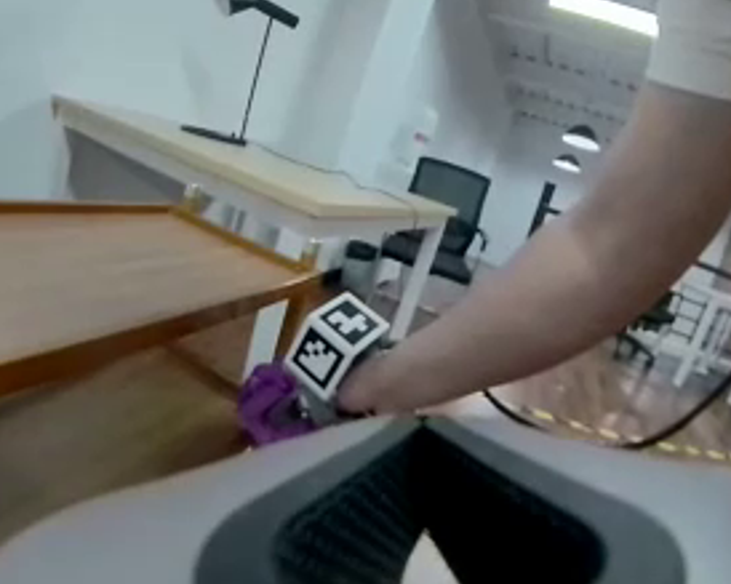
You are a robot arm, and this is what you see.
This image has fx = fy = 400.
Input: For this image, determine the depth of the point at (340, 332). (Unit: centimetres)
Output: Depth: 42.3 cm.
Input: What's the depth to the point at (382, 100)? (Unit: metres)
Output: The point at (382, 100) sits about 1.983 m away.
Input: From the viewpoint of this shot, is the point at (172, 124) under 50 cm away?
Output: No
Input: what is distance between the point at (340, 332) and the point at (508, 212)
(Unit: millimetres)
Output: It comes to 4775 mm.
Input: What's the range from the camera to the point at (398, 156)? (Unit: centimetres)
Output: Roughly 249.7 cm.
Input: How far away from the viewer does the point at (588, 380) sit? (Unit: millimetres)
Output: Roughly 2137 mm from the viewpoint.
